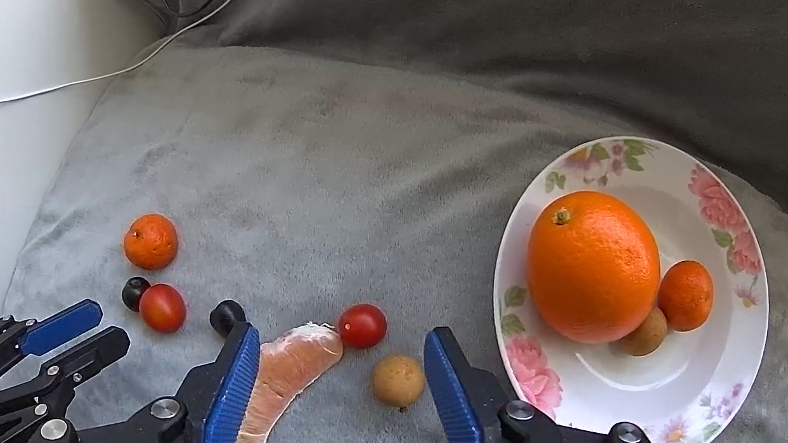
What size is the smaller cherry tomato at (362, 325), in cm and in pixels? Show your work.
Real size ~ 2.4 cm
Opposite edges: (341, 337), (383, 315)
Size in the image = sqrt((383 - 341)**2 + (337 - 315)**2) = 47 px
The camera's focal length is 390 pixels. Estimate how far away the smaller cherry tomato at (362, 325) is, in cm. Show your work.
Depth = focal length * real size / size in the image = 390 * 2.4 / 47 = 19.9 cm
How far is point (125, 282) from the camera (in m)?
0.268
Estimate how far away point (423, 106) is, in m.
0.249
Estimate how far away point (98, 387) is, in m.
0.242
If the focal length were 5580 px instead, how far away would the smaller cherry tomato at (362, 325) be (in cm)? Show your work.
Depth = focal length * real size / size in the image = 5580 * 2.4 / 47 = 284.9 cm
